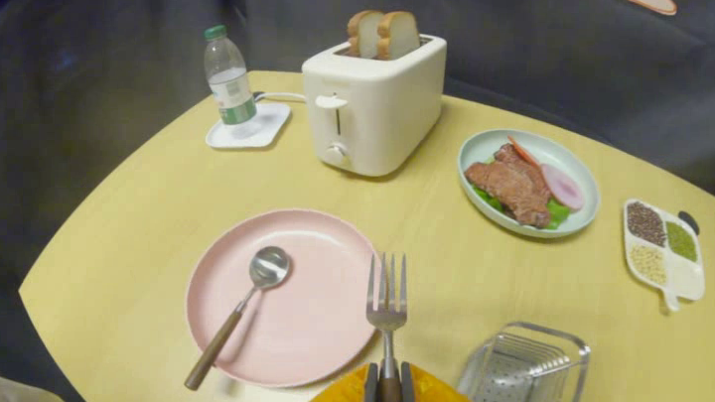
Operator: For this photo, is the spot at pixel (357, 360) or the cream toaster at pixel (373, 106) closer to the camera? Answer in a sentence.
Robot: Of the spot at pixel (357, 360) and the cream toaster at pixel (373, 106), nearest the camera position is the spot at pixel (357, 360).
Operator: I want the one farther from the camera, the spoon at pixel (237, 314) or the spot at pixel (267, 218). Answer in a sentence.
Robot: From the camera's viewpoint, the farther of the spoon at pixel (237, 314) and the spot at pixel (267, 218) is the spot at pixel (267, 218).
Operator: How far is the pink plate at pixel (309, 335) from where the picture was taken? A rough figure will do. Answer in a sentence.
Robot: In this image, the depth of the pink plate at pixel (309, 335) is roughly 292 mm.
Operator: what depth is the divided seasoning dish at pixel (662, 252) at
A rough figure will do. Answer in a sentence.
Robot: From the look of it, the divided seasoning dish at pixel (662, 252) is 290 mm from the camera.
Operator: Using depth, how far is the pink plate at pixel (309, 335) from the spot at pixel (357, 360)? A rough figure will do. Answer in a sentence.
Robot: The direct distance between the pink plate at pixel (309, 335) and the spot at pixel (357, 360) works out to 56 mm.
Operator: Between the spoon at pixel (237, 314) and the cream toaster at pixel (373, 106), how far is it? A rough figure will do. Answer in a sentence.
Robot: The spoon at pixel (237, 314) lies at a distance from the cream toaster at pixel (373, 106) of about 288 mm.
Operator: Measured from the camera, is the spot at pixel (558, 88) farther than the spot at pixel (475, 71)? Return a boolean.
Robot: False
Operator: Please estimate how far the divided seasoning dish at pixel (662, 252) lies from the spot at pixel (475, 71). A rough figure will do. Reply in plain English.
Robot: Straight-line distance, the divided seasoning dish at pixel (662, 252) to the spot at pixel (475, 71): 567 mm.
